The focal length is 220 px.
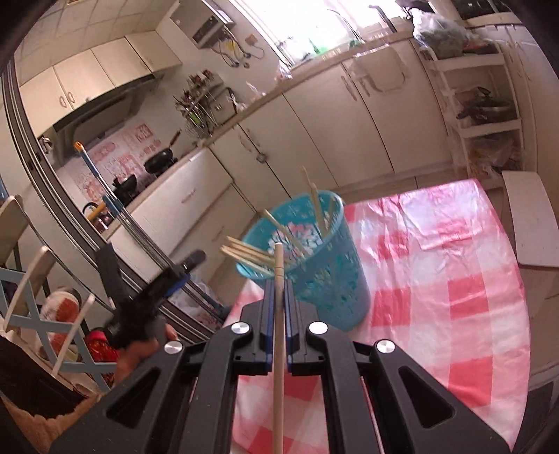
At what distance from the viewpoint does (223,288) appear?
1.338 meters

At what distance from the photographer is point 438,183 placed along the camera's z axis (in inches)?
34.36

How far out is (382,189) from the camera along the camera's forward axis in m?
1.136

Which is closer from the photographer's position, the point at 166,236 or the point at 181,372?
the point at 181,372

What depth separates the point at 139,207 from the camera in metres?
1.002

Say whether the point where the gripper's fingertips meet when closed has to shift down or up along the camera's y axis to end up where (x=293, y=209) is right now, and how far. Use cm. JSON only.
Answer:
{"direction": "up", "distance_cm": 6.9}

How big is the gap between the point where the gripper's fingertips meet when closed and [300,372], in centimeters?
6.4

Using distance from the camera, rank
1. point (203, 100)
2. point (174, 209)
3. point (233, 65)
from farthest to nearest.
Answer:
point (203, 100) → point (233, 65) → point (174, 209)

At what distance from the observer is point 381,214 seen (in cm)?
38.4

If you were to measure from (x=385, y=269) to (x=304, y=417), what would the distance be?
0.782 feet

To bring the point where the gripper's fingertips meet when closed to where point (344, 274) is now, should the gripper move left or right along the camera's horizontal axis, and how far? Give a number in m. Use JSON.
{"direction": "right", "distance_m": 0.065}

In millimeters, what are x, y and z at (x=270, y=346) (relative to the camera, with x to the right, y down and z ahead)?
(-4, 44, 76)

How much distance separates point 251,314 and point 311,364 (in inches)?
1.48

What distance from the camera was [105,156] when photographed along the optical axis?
1244 millimetres

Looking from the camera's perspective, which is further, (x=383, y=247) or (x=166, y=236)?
(x=166, y=236)

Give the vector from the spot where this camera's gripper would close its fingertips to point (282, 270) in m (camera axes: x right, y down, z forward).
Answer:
(0.001, -0.013, 0.008)

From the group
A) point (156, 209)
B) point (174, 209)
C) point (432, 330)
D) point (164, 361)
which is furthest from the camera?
point (174, 209)

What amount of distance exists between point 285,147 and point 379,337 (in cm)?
119.2

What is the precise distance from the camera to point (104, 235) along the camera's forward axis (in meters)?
0.853

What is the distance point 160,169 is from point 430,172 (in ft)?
5.928

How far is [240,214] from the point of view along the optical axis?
163.4cm

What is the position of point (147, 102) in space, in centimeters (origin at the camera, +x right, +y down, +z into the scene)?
(-129.6, -128.7, 151.8)

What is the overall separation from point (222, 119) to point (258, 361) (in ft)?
6.334

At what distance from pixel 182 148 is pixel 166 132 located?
24.7 centimetres

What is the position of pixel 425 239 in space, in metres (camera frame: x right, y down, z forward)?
(0.231, 0.008, 0.284)

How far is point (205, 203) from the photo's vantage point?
136.5cm
